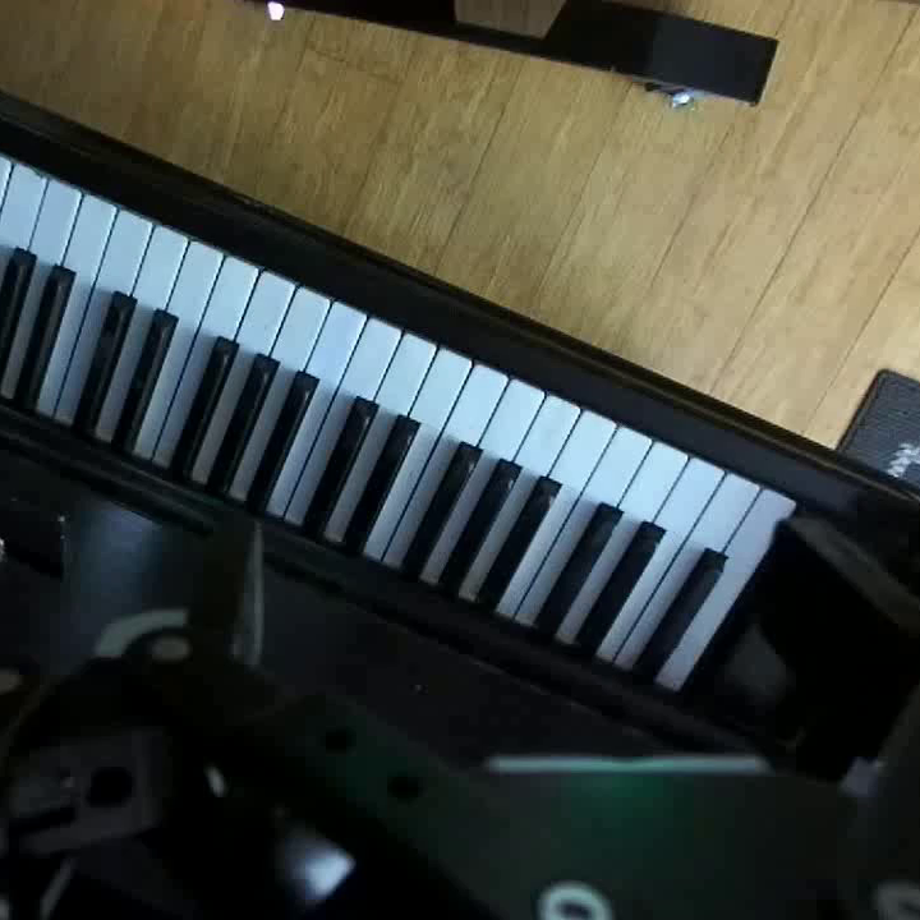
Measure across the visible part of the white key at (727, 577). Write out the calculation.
Physical size ~ 14.1 cm
Endpoints: (661, 685), (780, 494)
Size in pixels = sqrt((780 - 661)**2 + (685 - 494)**2) = 225 px
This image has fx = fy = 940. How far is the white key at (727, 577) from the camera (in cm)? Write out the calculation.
Depth = focal length * physical size / size in pixels = 940 * 14.1 / 225 = 58.9 cm
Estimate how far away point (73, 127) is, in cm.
58.0
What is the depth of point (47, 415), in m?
0.609
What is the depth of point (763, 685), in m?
0.588
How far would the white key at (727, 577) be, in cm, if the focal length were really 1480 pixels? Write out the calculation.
Depth = focal length * physical size / size in pixels = 1480 * 14.1 / 225 = 92.7 cm
